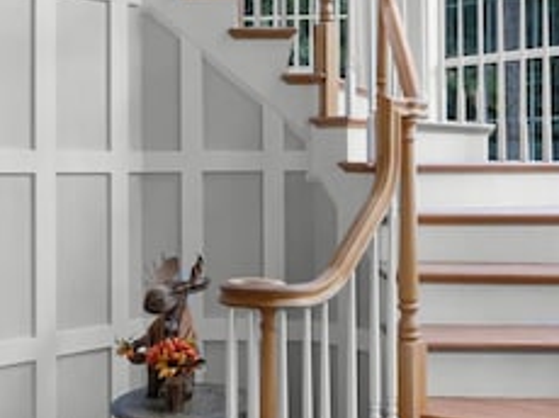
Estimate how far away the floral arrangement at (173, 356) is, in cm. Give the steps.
Edge pixels: (145, 366), (200, 350)
True size: about 19.5 cm
Size in the image = sqrt((200 - 145)^2 + (366 - 350)^2) = 57 px
Focal length: about 800 px
Distance from the camera = focal length * true size / size in the image = 800 * 19.5 / 57 = 273.7 cm
